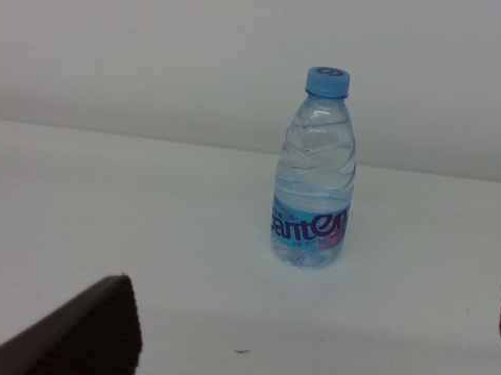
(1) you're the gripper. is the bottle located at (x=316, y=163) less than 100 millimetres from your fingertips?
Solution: Nope
